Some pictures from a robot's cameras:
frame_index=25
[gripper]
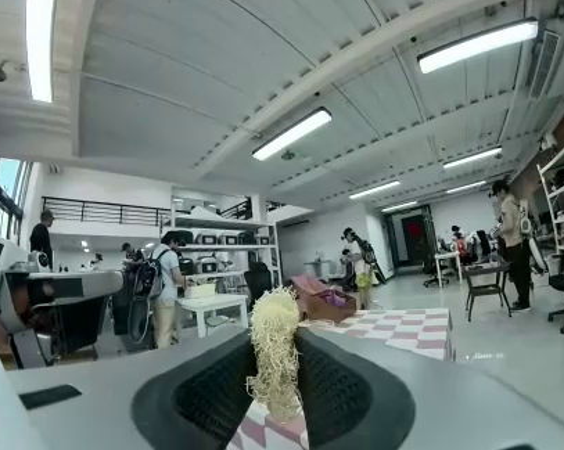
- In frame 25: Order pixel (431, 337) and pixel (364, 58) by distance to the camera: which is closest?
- Pixel (431, 337)
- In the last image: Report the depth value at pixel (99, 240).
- 6.33m
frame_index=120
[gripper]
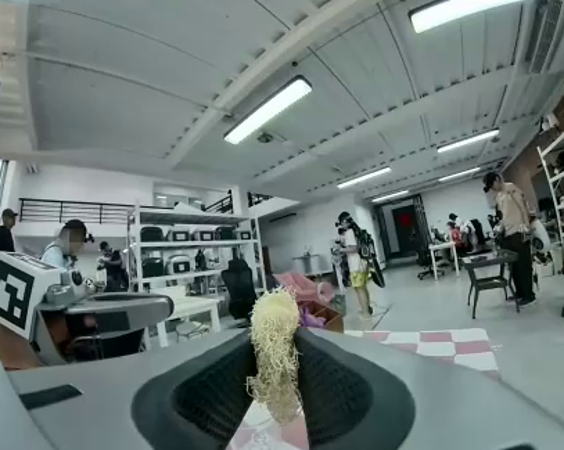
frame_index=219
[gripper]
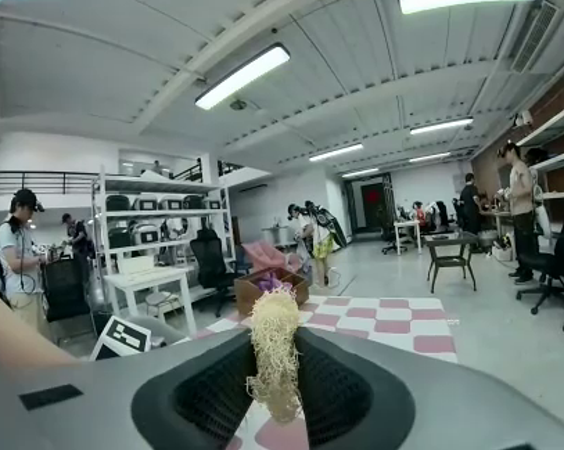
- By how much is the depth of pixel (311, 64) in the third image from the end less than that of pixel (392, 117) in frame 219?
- 1.82m
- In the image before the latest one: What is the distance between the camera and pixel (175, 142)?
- 2.80m
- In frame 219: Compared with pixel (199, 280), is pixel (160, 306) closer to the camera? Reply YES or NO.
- YES
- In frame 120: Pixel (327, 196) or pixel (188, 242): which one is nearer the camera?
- Pixel (188, 242)
